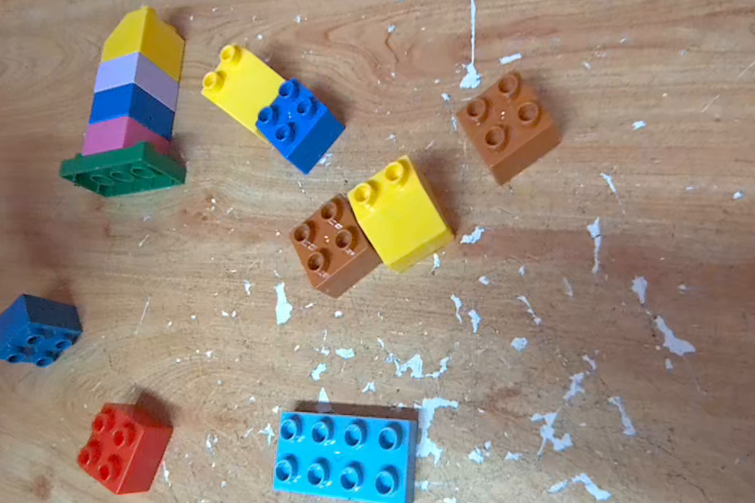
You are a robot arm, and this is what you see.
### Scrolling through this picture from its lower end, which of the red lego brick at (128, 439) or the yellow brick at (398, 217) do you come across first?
The red lego brick.

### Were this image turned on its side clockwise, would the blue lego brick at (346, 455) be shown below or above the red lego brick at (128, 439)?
Below.

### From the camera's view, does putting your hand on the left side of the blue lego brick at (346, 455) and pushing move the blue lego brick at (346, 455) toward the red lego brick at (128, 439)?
No.

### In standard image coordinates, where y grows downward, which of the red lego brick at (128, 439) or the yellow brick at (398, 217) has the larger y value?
The red lego brick.

